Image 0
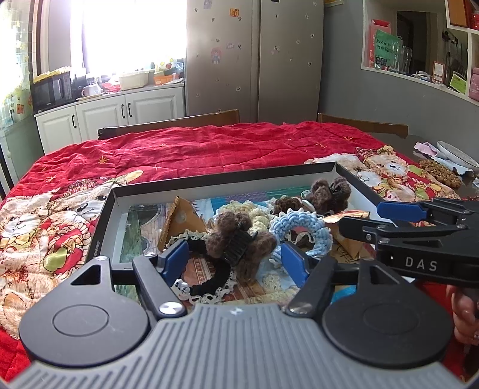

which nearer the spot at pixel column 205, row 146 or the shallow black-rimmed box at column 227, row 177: The shallow black-rimmed box at column 227, row 177
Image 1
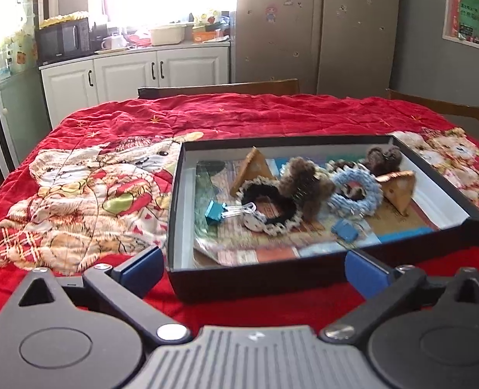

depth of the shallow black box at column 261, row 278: 20 cm
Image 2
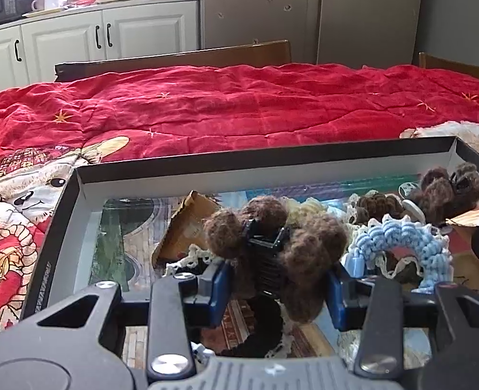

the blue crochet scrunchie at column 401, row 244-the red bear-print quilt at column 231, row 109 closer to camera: The blue crochet scrunchie
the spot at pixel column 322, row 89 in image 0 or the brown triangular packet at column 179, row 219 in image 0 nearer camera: The brown triangular packet at column 179, row 219 in image 0
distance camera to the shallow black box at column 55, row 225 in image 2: 19 cm
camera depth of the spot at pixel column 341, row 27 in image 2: 125 cm
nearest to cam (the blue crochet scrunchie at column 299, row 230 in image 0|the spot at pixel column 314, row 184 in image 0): The blue crochet scrunchie at column 299, row 230 in image 0
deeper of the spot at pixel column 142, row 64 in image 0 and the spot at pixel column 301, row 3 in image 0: The spot at pixel column 142, row 64 in image 0
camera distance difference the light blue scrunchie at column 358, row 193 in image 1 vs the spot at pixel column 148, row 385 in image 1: 26 cm
